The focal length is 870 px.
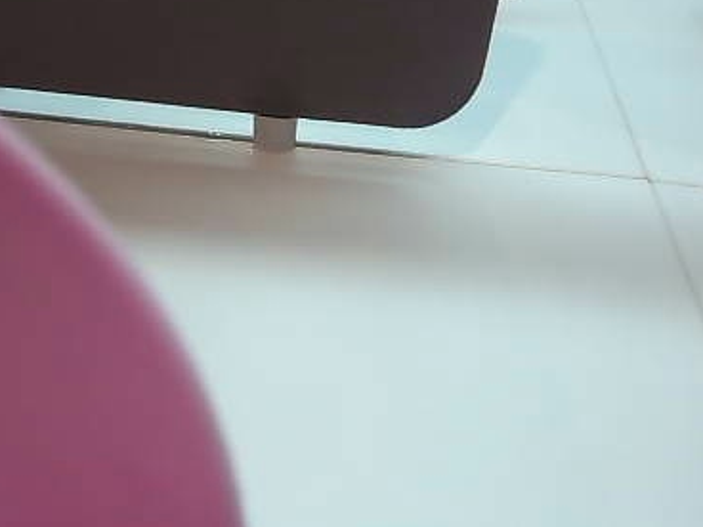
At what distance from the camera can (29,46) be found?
435mm

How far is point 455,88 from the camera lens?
17.35 inches

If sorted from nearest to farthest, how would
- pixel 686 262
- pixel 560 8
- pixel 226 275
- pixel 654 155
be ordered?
pixel 226 275 < pixel 686 262 < pixel 654 155 < pixel 560 8

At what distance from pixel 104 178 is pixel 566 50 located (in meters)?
0.339

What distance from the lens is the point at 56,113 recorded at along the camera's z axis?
18.74 inches

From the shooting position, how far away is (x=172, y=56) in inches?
17.11

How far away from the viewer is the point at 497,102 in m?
0.540

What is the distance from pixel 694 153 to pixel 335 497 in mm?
326

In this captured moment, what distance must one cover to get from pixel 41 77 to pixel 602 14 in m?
0.420

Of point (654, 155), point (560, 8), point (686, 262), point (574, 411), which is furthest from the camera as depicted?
point (560, 8)

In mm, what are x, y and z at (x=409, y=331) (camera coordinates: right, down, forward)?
(24, 28, 359)

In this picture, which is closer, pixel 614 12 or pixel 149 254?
pixel 149 254

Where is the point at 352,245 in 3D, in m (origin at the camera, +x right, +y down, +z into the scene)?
(0.000, -0.008, 0.405)

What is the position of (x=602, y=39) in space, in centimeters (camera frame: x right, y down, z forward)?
(17.3, -15.5, 63.4)

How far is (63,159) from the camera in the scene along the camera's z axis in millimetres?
440

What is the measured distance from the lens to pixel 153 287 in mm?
304

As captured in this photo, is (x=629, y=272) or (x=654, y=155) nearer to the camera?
(x=629, y=272)

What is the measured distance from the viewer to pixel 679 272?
41.4cm

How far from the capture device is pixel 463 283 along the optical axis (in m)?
0.390

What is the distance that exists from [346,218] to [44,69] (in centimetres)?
17.5

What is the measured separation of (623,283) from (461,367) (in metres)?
0.102

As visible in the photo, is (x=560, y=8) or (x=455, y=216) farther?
(x=560, y=8)

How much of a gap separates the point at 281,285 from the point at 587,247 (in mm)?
149
